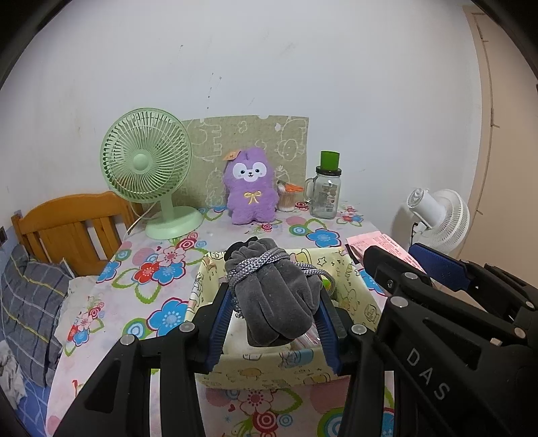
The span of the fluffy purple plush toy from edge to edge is 124mm.
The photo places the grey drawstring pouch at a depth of 97mm.
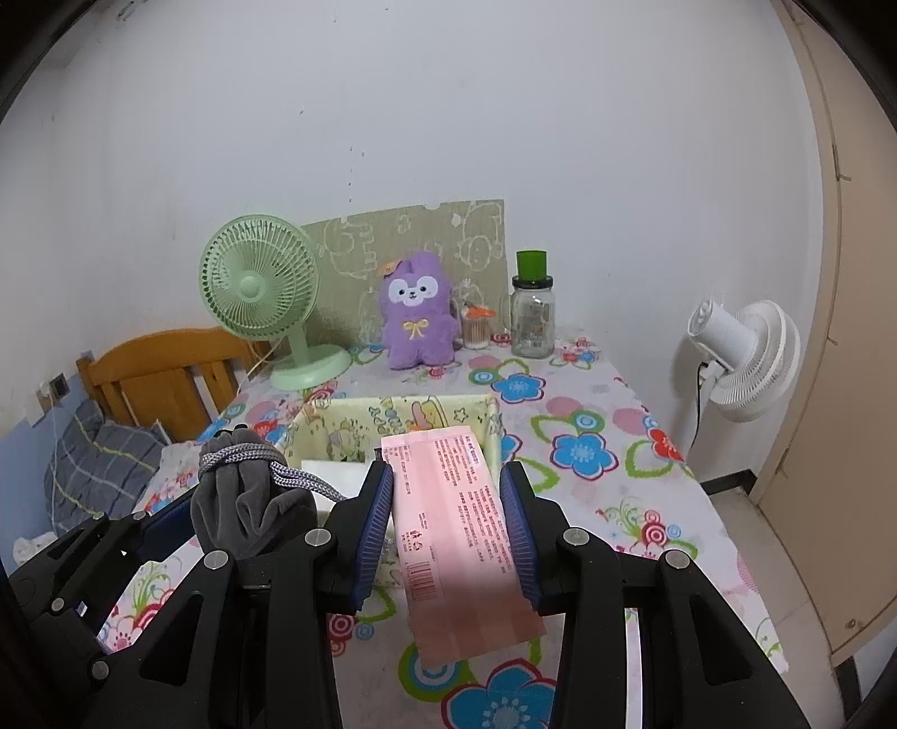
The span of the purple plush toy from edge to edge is 127mm.
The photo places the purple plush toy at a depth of 608mm.
